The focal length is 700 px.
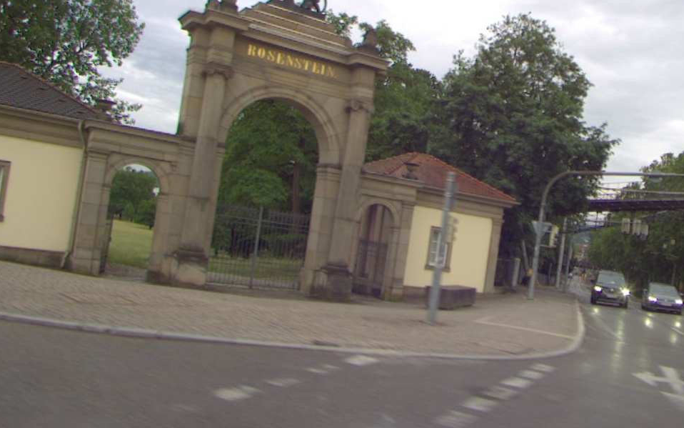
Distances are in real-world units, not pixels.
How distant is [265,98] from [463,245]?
10940mm

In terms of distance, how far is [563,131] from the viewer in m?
33.9

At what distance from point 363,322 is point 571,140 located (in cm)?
2374

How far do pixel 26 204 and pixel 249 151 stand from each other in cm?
2030

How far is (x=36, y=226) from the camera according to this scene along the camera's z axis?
23.7 metres

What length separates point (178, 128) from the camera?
24.2 m

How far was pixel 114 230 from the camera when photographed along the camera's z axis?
82.1 feet

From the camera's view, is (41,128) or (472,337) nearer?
(472,337)

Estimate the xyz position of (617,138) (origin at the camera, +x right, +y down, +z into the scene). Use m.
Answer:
(13.45, -3.55, 32.90)

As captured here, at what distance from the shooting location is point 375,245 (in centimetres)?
2801

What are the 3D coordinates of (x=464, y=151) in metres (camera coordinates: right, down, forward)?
(6.37, -3.08, 35.85)

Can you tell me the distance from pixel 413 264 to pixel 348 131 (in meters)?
6.81

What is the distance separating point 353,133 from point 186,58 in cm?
588

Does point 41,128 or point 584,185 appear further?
point 584,185

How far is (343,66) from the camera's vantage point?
25189 millimetres

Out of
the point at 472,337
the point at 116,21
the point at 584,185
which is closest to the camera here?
the point at 472,337

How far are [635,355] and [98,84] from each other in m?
35.4

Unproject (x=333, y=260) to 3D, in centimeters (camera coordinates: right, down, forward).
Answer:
(-20, 156, 2500)

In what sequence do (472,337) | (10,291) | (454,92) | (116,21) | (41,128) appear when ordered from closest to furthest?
(10,291) → (472,337) → (41,128) → (454,92) → (116,21)

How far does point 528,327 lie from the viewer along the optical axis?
12.9 metres

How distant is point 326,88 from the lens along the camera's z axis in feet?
82.9

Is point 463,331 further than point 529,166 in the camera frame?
No

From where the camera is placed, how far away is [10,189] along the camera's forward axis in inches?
922
